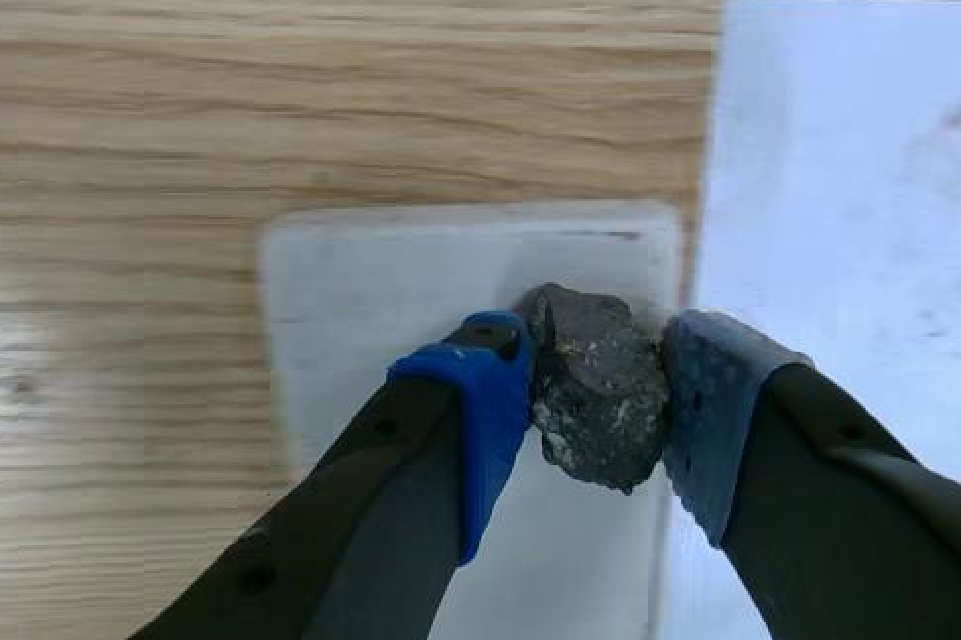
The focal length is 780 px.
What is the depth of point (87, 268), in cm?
11.9
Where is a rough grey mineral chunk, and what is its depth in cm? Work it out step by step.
Position in the image: (597, 383)
Edge pixels: (532, 393), (664, 383)
Size in pixels = √((664 − 532)² + (393 − 383)²) = 132 px
Real size ≈ 2.3 cm
Depth = focal length × real size ÷ size in pixels = 780 × 2.3 ÷ 132 = 13.6 cm
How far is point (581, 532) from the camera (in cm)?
14.1
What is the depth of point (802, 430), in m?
0.103
